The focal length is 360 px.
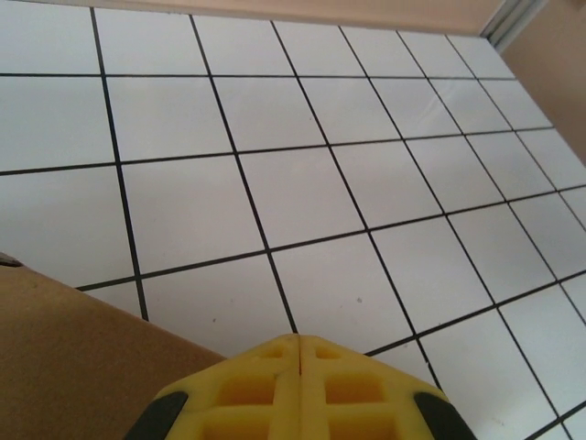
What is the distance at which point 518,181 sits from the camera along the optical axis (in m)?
0.444

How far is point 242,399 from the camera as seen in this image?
7.3 centimetres

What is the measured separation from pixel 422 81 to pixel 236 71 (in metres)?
0.258

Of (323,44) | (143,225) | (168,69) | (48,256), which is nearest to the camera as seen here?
(48,256)

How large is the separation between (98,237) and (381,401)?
25.1 cm

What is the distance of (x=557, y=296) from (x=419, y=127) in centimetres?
23.3

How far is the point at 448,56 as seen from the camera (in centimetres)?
54.1

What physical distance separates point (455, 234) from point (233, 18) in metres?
0.352

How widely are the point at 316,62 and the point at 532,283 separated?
341 mm

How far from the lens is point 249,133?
1.148 ft

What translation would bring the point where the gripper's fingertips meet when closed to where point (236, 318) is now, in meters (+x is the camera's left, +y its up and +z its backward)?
(0.041, -0.036, -0.168)

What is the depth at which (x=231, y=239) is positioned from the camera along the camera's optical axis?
0.291 metres

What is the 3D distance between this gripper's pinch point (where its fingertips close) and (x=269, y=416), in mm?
36

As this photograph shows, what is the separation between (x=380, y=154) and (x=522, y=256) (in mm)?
185

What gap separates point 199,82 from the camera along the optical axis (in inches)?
14.26

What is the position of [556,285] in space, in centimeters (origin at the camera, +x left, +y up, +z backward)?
(-27.8, -6.7, -37.6)

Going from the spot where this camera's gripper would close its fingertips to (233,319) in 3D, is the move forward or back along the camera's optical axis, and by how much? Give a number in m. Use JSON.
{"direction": "forward", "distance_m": 0.167}

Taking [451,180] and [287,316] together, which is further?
[451,180]

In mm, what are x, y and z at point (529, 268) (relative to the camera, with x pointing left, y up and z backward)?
(-250, -48, -377)

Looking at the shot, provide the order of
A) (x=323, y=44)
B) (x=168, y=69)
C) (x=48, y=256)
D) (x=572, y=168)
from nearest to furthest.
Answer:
1. (x=48, y=256)
2. (x=168, y=69)
3. (x=323, y=44)
4. (x=572, y=168)

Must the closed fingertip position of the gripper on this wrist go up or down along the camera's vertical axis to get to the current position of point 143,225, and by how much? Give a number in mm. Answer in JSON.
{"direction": "up", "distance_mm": 32}

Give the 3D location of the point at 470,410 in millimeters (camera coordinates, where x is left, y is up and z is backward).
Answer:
(-140, -147, -281)

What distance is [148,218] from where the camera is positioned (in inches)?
10.96

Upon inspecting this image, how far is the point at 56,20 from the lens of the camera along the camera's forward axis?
345mm

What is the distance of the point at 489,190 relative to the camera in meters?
0.418

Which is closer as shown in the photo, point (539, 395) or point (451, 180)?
point (539, 395)

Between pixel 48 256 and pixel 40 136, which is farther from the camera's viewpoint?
pixel 40 136
